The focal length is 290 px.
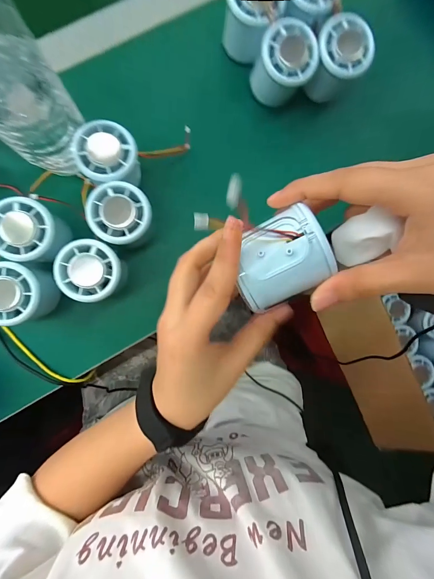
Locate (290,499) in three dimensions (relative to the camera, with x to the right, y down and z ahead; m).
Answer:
(0.056, 0.158, 0.220)

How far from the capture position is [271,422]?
40.6 centimetres

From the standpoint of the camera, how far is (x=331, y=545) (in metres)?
0.19

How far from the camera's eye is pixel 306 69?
29.0 cm

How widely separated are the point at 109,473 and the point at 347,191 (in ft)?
1.01

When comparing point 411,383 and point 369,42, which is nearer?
point 369,42

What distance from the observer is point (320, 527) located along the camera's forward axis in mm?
200

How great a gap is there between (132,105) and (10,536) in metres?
0.45

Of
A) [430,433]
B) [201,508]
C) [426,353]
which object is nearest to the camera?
[201,508]

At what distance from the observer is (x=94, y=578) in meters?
0.19

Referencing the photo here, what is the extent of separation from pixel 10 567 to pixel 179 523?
12.5 centimetres

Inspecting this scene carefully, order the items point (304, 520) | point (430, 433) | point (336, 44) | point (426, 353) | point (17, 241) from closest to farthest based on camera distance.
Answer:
point (304, 520) → point (17, 241) → point (336, 44) → point (430, 433) → point (426, 353)

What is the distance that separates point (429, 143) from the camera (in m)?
0.40

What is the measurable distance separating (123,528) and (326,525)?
0.482 ft

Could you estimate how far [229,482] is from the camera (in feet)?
0.79

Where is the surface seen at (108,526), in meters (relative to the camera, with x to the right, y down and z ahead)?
(-0.082, 0.179, 0.221)

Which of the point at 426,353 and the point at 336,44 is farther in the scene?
the point at 426,353

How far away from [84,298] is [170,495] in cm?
18.4

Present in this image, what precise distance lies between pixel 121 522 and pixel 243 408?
0.21 metres

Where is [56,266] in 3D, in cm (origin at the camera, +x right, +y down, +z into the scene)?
(-14.5, -2.1, 26.4)

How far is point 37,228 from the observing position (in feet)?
0.85

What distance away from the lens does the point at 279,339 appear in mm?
586
